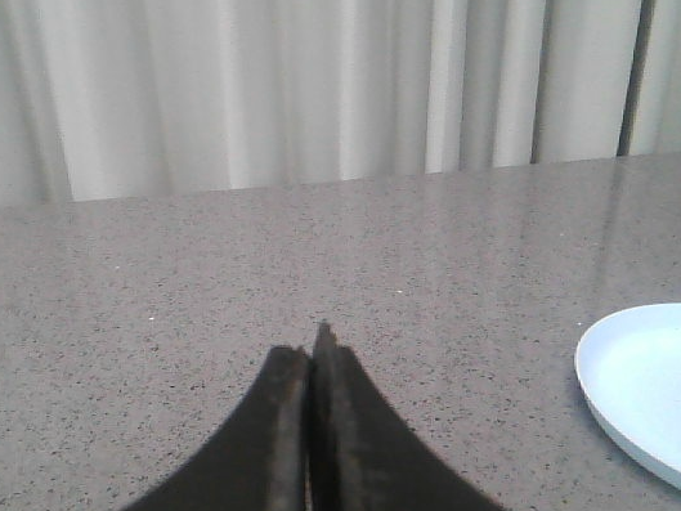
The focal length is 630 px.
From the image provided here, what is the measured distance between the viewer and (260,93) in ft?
2.35

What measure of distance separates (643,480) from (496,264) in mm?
247

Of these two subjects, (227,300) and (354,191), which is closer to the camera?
(227,300)

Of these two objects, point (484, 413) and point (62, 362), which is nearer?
point (484, 413)

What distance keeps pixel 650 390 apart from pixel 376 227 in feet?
1.01

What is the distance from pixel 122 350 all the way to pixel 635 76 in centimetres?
67.5

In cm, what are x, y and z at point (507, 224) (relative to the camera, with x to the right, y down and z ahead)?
(16.7, -3.1, 64.0)

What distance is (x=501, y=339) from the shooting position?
457 millimetres

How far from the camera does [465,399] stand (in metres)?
0.40

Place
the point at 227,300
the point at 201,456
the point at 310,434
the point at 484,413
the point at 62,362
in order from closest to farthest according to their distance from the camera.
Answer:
the point at 201,456
the point at 310,434
the point at 484,413
the point at 62,362
the point at 227,300

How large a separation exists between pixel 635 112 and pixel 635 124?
0.047 ft

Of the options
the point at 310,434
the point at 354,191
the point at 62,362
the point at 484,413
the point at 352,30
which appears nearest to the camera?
the point at 310,434

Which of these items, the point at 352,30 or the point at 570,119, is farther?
the point at 570,119

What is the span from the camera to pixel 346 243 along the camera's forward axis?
608 millimetres

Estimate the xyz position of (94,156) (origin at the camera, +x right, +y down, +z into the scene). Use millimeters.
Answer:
(-281, -113, 711)

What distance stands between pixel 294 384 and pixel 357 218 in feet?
1.88

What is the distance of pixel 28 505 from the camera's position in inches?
13.02

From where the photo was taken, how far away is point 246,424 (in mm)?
85

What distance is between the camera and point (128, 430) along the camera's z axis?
1.247ft

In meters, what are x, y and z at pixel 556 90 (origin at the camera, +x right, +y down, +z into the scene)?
(0.264, -0.202, 0.787)

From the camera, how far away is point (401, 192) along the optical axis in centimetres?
73.2

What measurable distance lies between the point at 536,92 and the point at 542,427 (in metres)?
0.51

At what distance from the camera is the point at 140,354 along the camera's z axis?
45.2cm
